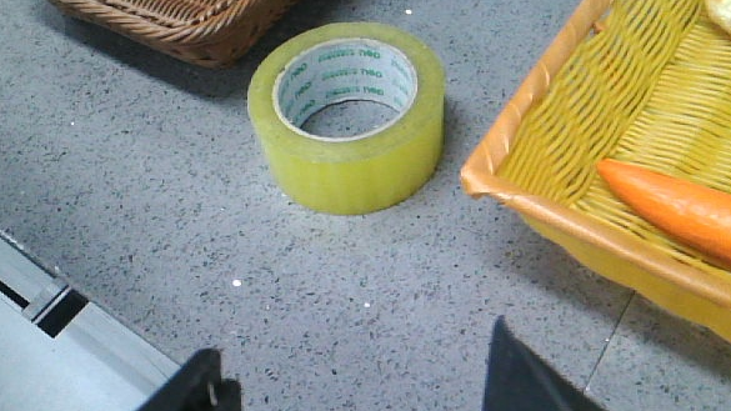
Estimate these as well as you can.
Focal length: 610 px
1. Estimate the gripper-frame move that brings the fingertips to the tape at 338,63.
Left: 0.010 m, up: 0.028 m, forward: 0.292 m
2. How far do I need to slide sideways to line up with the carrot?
Right: 0.158 m
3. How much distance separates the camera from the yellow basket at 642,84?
Around 0.359 m
